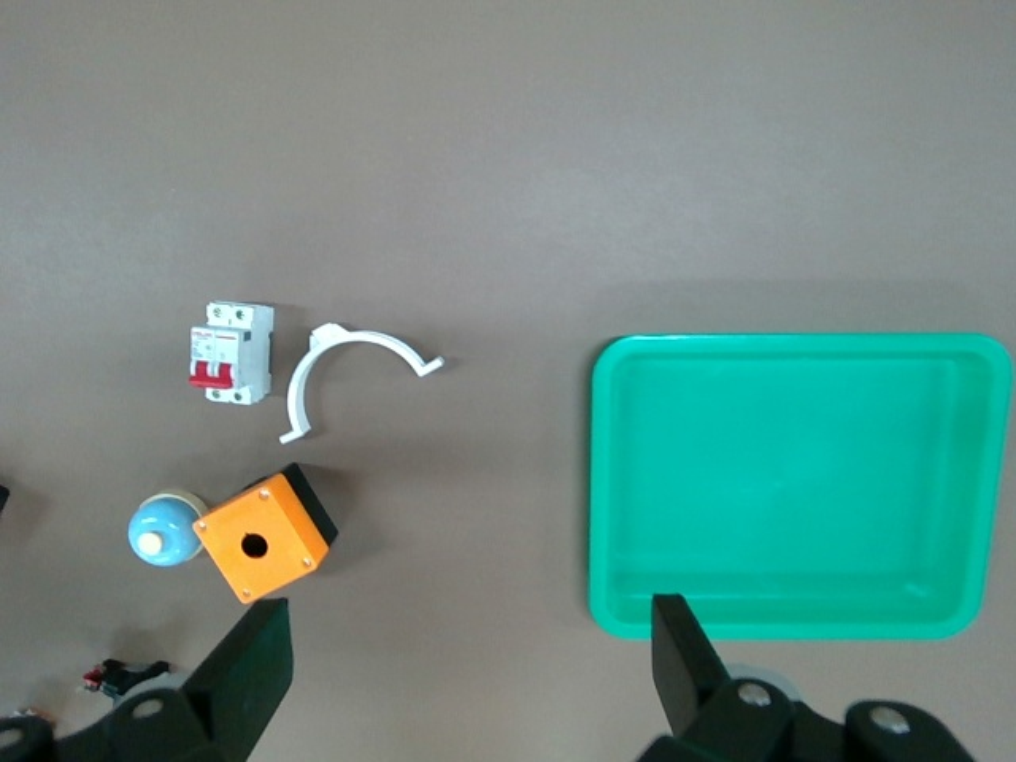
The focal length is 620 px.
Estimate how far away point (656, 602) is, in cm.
14.4
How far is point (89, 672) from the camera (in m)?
0.560
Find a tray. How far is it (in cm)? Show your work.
Pixel: (799, 483)
Edge pixels: (800, 335), (800, 637)
Apparent size = 637 - 335 = 302 px
Real size: about 26.1 cm
Distance = focal length * real size / apparent size = 620 * 26.1 / 302 = 53.6 cm
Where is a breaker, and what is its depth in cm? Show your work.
Pixel: (230, 348)
Edge pixels: (228, 402), (233, 302)
Apparent size = sqrt((233 - 228)^2 + (402 - 302)^2) = 100 px
Real size: about 7.8 cm
Distance = focal length * real size / apparent size = 620 * 7.8 / 100 = 48.4 cm
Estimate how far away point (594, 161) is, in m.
0.481
